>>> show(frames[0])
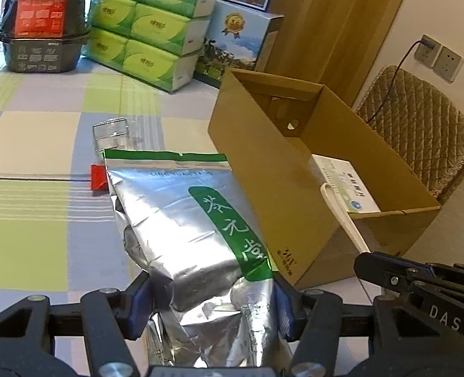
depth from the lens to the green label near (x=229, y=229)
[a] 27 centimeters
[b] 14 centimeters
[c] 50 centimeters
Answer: b
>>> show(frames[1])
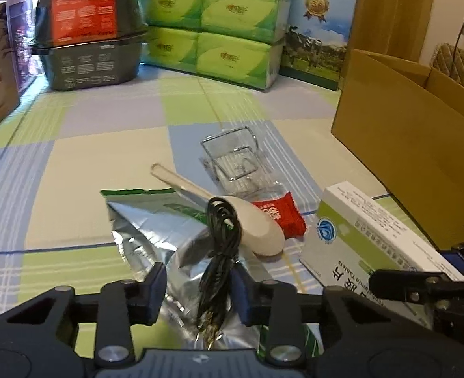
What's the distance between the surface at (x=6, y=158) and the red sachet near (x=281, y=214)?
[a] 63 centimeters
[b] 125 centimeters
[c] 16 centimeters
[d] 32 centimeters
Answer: d
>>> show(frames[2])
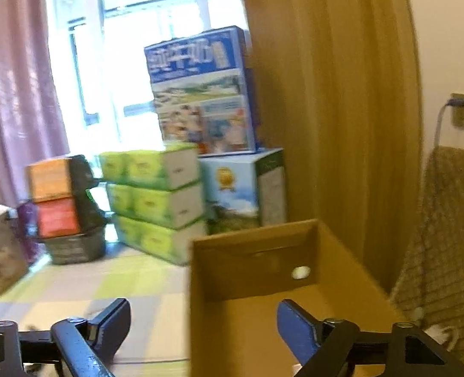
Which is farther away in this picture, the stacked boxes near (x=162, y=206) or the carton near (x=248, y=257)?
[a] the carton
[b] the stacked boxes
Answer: b
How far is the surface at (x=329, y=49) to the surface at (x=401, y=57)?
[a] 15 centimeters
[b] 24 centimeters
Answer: b
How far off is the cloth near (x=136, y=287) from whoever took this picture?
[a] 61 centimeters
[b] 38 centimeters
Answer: a
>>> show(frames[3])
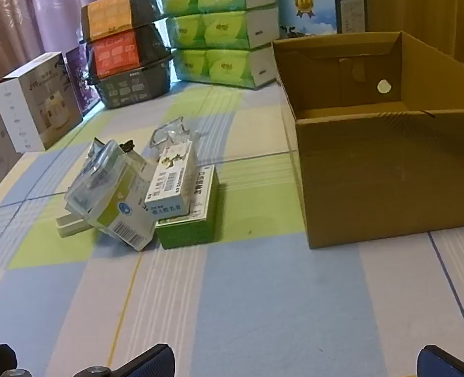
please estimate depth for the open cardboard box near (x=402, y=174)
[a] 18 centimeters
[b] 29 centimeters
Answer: b
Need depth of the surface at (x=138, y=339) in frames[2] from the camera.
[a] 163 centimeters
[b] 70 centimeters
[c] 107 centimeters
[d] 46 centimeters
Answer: d
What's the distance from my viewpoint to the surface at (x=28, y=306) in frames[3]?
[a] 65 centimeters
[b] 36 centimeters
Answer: b
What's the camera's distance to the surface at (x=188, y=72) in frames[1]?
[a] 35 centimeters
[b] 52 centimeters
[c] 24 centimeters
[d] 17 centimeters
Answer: b
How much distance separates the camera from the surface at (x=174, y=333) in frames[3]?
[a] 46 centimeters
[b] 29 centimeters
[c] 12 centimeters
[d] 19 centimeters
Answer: b
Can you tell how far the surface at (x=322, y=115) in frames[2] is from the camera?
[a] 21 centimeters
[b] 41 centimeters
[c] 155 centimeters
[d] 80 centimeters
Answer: d
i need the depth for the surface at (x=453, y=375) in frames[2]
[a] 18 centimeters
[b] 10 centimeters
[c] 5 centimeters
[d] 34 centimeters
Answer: c
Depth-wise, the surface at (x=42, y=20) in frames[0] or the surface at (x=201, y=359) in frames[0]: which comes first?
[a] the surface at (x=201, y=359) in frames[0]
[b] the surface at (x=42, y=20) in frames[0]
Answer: a
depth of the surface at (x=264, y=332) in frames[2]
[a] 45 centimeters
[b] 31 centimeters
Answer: a
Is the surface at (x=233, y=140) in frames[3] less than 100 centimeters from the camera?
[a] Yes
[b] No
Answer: a
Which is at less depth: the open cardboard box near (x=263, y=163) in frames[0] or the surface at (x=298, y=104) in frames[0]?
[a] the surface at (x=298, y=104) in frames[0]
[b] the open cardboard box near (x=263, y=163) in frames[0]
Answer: b
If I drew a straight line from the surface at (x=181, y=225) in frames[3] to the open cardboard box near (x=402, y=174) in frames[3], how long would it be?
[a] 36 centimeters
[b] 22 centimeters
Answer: b
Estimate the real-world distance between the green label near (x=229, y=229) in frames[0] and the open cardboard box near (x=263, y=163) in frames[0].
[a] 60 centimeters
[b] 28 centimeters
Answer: b
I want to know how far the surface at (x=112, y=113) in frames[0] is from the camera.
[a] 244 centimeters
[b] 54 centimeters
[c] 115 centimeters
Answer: b
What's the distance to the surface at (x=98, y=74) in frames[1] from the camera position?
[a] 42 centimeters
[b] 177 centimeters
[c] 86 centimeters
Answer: a
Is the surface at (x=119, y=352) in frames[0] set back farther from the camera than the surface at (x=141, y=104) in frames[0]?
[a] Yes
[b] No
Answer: b
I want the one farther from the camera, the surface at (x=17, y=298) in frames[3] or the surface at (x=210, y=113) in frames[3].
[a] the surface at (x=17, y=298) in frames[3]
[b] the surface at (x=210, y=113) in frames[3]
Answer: b
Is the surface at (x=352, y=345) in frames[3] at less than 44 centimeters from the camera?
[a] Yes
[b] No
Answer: a
